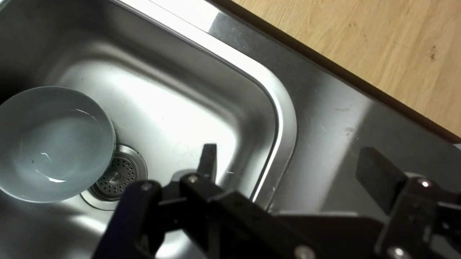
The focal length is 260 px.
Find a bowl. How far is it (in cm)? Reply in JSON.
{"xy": [54, 144], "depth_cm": 46.9}
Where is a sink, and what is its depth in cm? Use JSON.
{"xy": [286, 111], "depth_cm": 39.3}
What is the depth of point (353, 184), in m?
0.414
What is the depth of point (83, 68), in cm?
49.5
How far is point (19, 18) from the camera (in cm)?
37.8
